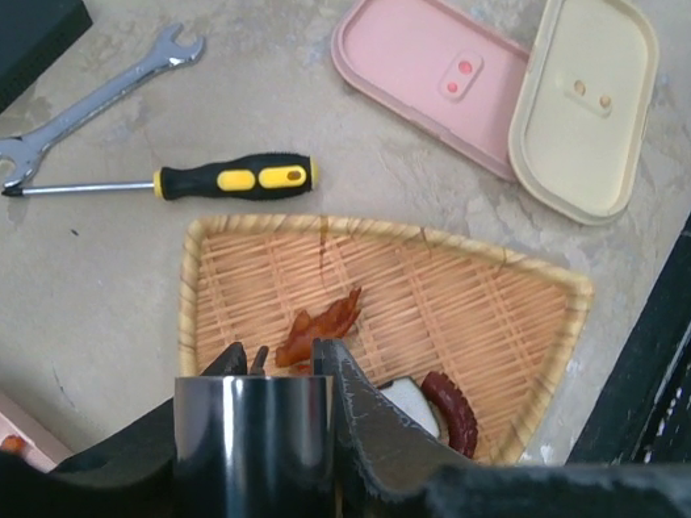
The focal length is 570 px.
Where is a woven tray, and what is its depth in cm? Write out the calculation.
Position in the image: (474, 309)
Edge pixels: (183, 264), (562, 375)
Span in pixels = √((562 − 183)² + (375 − 264)²) = 395 px
Real span ≈ 21.5 cm
Distance from the camera = focal length × real span / span in pixels = 570 × 21.5 / 395 = 31.0 cm
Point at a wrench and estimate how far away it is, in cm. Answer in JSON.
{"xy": [21, 150], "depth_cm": 36.7}
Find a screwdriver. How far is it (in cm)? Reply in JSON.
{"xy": [262, 176], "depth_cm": 34.8}
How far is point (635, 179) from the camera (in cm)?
39.9
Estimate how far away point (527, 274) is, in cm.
31.3
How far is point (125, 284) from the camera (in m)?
0.351
